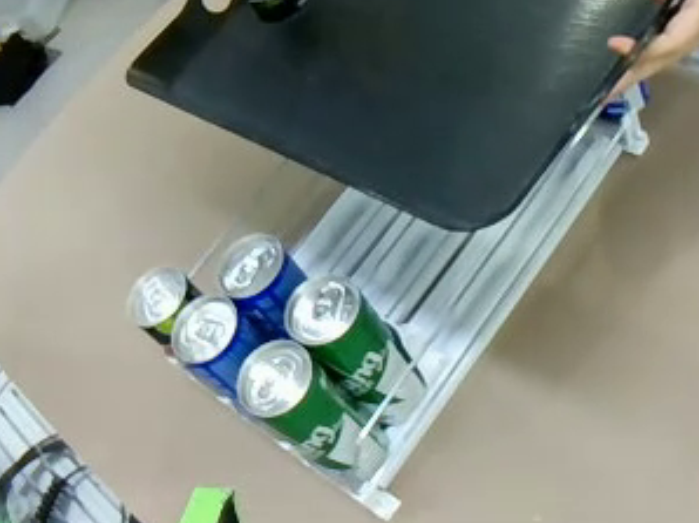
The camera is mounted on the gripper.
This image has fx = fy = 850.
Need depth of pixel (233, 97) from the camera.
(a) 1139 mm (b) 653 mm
b
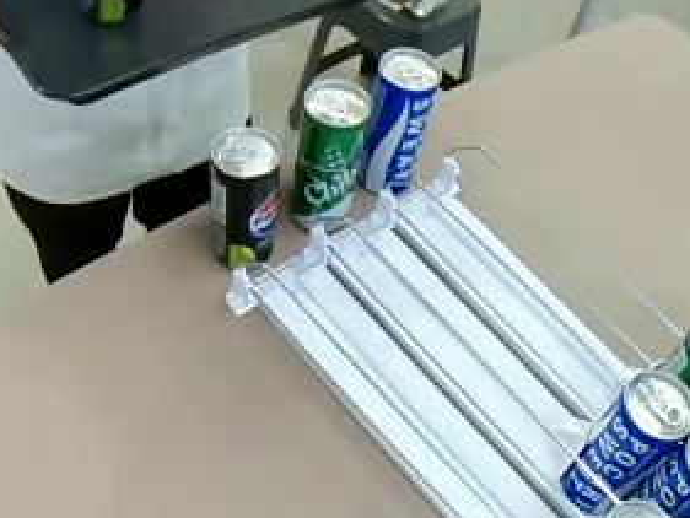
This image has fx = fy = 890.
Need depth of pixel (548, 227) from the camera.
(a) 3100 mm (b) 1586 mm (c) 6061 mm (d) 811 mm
d
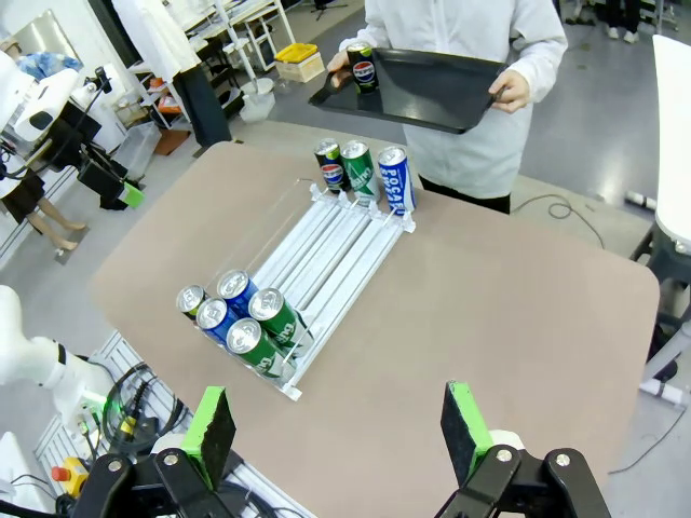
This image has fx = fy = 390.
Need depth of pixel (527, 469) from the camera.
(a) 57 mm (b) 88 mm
b
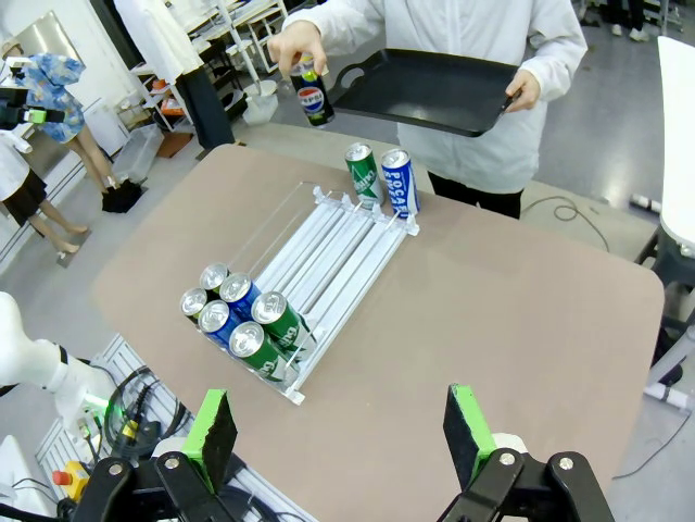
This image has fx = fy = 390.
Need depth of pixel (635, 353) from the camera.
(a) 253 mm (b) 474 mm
b
